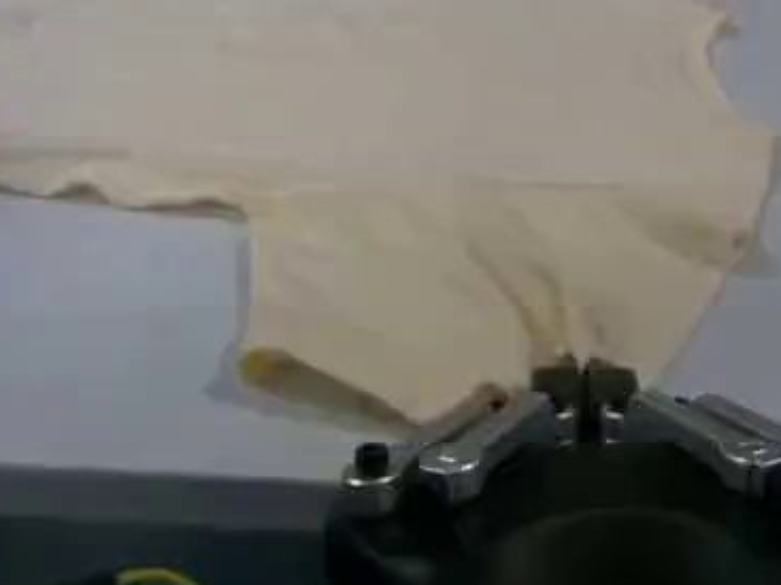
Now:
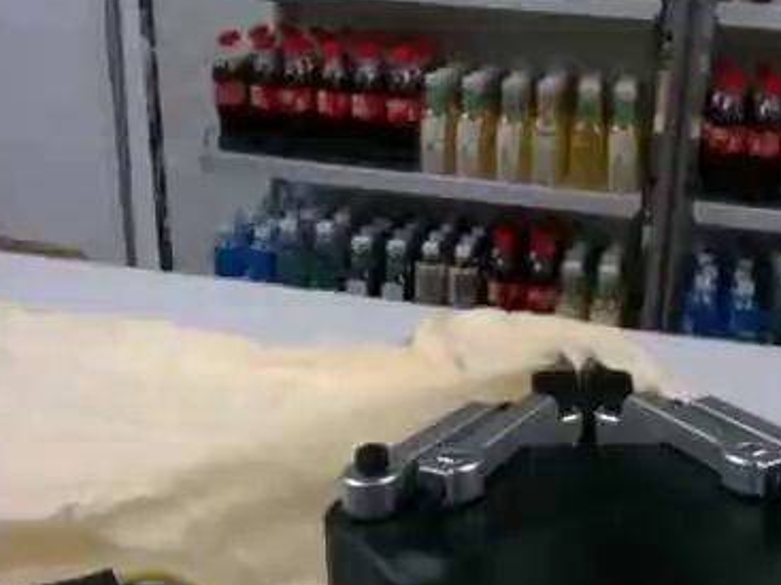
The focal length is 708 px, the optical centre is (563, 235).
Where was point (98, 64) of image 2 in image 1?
out of view
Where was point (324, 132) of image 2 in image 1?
out of view
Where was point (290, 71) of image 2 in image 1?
out of view
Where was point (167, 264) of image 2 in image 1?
out of view
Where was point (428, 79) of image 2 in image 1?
out of view
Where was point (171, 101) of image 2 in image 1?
out of view
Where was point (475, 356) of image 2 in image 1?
out of view
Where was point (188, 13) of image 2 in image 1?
out of view
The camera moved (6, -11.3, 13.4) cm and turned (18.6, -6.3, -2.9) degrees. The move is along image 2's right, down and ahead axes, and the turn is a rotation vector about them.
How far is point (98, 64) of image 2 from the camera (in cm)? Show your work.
Match in image 1: out of view, so can't triangulate
Depth ≈ 206.7 cm
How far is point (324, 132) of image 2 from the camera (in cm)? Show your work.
Match in image 1: out of view, so can't triangulate
Depth ≈ 139.7 cm
